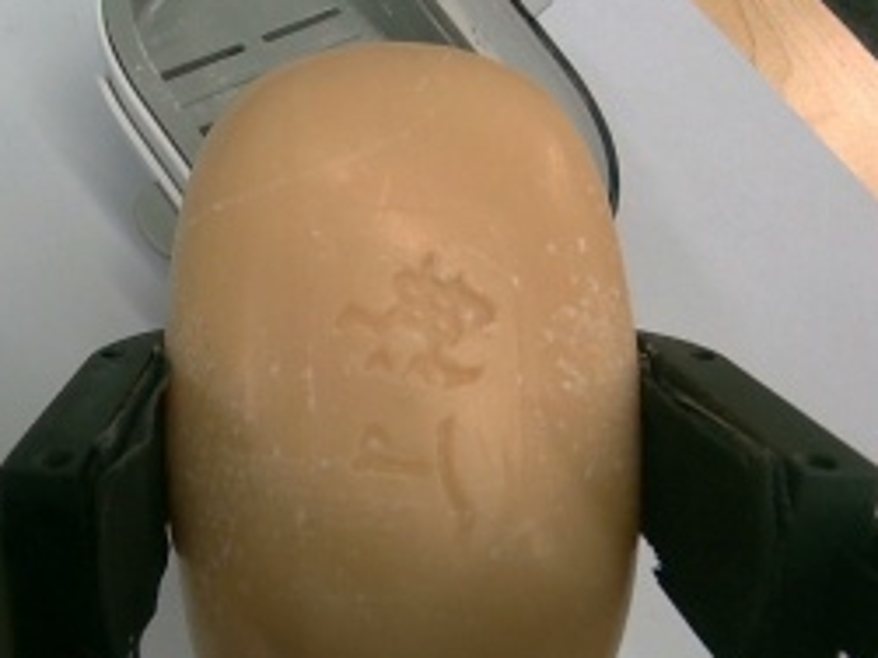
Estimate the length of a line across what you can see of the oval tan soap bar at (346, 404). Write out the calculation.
Real size ≈ 4.9 cm
Edge pixels: (169, 404), (634, 404)
Size in pixels = 634 - 169 = 465 px
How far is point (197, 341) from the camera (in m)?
0.078
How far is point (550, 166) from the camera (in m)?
0.079
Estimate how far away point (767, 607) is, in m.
0.069
